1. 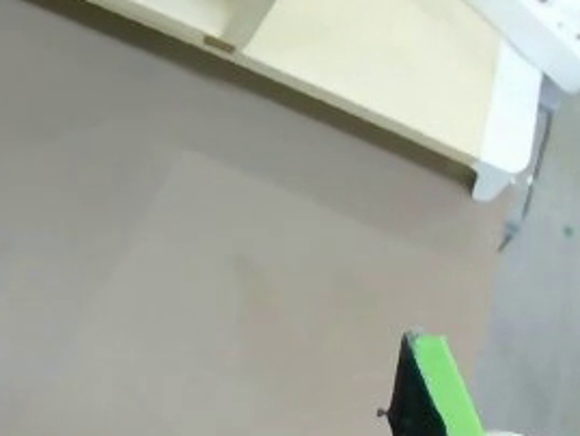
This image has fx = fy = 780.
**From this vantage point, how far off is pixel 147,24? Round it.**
Approximately 20 inches

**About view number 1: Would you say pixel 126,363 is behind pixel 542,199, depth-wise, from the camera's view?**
No

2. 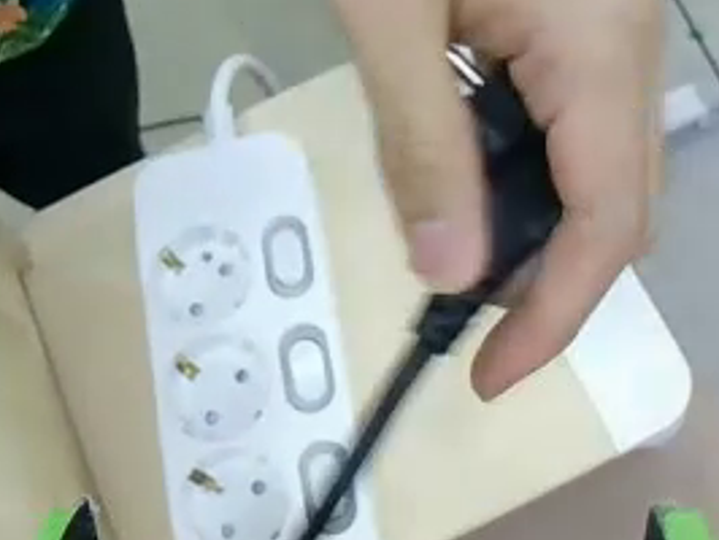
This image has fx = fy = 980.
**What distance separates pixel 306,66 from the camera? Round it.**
Approximately 60 inches

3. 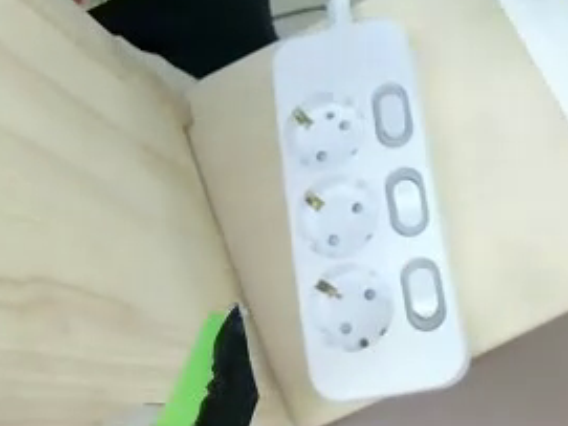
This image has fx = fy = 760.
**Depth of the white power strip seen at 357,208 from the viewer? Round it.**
Approximately 15 inches

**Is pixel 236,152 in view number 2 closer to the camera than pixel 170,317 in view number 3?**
No

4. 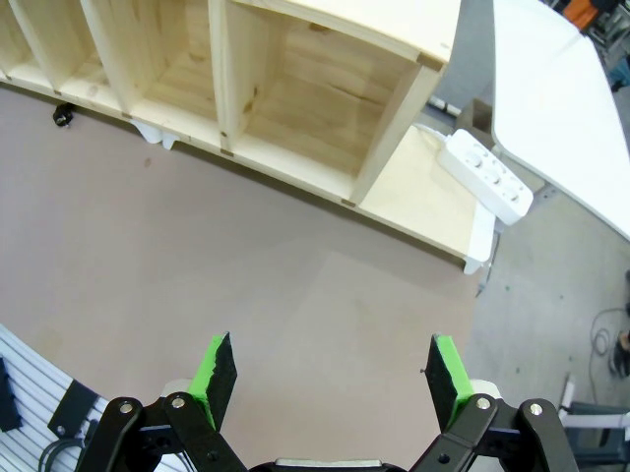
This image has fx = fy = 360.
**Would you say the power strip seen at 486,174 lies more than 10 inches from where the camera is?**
Yes

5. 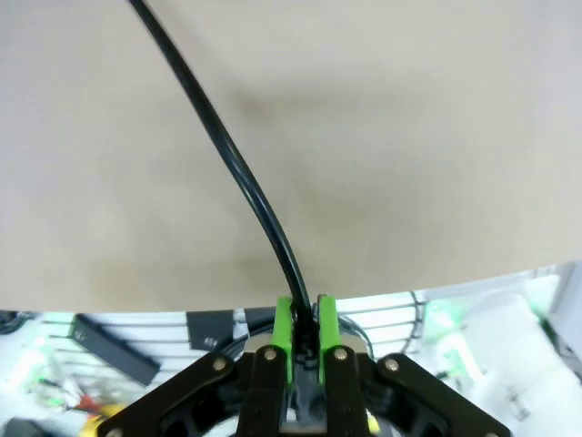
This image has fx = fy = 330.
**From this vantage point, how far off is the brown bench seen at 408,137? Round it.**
Approximately 7 inches

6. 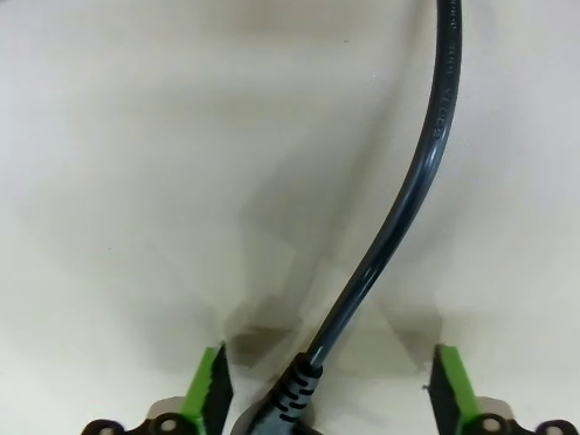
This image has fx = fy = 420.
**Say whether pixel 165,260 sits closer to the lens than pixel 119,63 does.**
No

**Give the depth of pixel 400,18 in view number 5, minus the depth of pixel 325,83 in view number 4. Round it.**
-16 inches

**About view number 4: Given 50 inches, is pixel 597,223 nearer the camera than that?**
No

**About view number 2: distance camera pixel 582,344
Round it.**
Approximately 14 inches

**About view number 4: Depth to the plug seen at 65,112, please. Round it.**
Approximately 21 inches

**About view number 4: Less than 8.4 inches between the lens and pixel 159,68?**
No

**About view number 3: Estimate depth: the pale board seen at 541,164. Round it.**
Approximately 14 inches

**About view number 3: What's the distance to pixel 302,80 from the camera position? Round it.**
Approximately 16 inches

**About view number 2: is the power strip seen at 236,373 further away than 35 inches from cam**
No

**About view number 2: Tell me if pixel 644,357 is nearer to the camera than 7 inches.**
No

